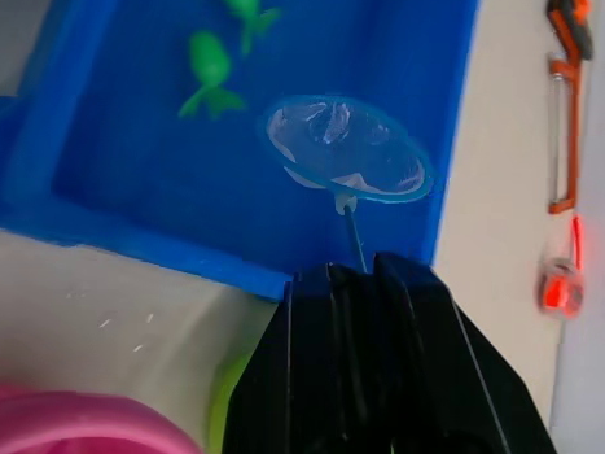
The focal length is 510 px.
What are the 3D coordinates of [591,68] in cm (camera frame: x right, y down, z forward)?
(35.4, -19.4, 60.1)

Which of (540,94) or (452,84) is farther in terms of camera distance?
(540,94)

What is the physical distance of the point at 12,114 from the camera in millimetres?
178

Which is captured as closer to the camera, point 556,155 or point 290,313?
point 290,313

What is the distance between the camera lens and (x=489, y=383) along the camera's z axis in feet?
0.199

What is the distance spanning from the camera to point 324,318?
0.069 metres

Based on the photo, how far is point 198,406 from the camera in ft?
0.795

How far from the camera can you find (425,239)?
0.788 ft

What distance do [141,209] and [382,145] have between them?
0.105 metres

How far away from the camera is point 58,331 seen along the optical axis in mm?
200

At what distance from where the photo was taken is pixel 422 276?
0.074 m

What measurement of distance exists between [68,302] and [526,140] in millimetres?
418

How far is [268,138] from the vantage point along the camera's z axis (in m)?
0.205

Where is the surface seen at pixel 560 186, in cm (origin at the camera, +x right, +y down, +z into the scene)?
(27.5, -4.3, 52.6)

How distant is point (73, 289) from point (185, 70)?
0.341ft

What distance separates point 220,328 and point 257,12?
0.510ft

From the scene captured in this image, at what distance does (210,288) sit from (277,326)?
18.3cm

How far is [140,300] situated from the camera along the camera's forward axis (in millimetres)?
224

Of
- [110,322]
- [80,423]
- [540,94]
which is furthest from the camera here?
[540,94]

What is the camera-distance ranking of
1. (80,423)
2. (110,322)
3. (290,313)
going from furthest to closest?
(110,322) → (80,423) → (290,313)

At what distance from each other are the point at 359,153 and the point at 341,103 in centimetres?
2.4

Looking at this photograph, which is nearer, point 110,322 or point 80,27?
point 80,27

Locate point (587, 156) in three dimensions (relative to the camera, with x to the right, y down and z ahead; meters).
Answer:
(0.353, -0.087, 0.608)
